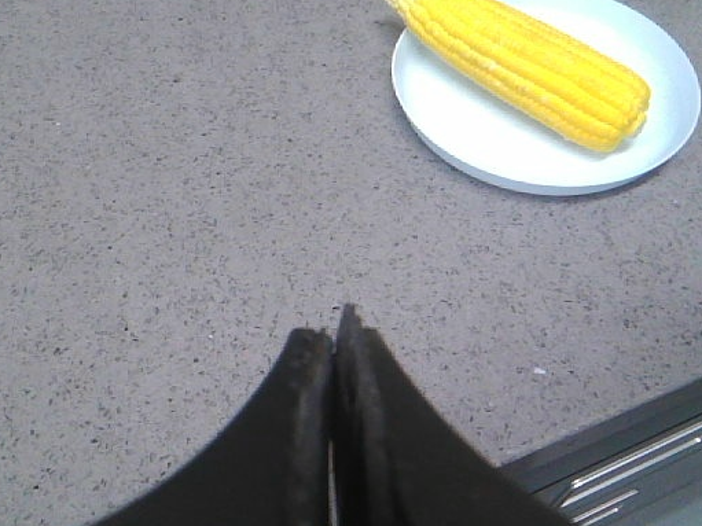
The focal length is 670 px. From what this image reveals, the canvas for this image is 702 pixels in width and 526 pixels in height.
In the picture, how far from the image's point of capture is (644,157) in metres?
0.390

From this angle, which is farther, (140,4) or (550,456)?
(140,4)

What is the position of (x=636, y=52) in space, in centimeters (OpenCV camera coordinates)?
(18.6, -13.7, 43.8)

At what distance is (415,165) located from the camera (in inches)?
15.52

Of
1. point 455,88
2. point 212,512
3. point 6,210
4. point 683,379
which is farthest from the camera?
point 455,88

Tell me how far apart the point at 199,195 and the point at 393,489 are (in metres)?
0.327

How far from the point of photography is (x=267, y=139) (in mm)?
406

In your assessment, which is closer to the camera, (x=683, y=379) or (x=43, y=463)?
(x=43, y=463)

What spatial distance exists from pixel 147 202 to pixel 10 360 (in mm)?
108

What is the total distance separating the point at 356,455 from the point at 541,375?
0.249m

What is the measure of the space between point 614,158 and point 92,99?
0.322 m

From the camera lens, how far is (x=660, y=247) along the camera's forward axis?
363mm

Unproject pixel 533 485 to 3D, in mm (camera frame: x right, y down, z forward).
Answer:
(86, 104, 328)

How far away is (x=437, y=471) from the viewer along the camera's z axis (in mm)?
76

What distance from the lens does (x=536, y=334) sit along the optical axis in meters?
0.335

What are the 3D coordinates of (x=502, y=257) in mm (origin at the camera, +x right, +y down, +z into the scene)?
(80, -3, 359)

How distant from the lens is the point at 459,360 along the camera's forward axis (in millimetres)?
327

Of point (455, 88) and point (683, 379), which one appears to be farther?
point (455, 88)

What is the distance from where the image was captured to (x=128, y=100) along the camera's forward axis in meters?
0.424

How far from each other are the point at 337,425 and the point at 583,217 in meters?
0.295

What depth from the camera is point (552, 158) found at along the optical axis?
0.393 m

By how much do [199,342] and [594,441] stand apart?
0.192 metres

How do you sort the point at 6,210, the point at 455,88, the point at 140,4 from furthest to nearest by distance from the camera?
the point at 140,4
the point at 455,88
the point at 6,210
